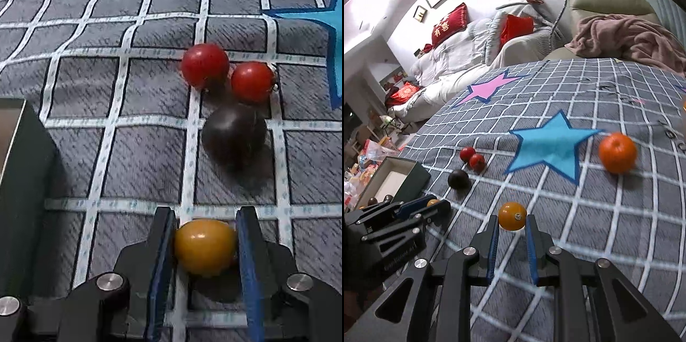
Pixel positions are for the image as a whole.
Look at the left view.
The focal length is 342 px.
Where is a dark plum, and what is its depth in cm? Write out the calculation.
Location: (234, 135)
Edge pixels: (213, 160), (257, 110)
Span in the image = √((257 − 213)² + (160 − 110)²) = 67 px
Actual span ≈ 2.7 cm
Depth = focal length × actual span ÷ span in the image = 342 × 2.7 ÷ 67 = 13.8 cm
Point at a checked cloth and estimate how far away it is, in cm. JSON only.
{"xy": [314, 138], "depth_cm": 15.2}
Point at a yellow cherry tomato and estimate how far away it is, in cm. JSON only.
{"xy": [206, 246], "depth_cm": 10.8}
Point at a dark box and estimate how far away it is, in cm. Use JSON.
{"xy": [25, 161], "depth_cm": 12.2}
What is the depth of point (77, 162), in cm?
14.6
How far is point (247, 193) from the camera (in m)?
0.138
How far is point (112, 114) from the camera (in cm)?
16.2
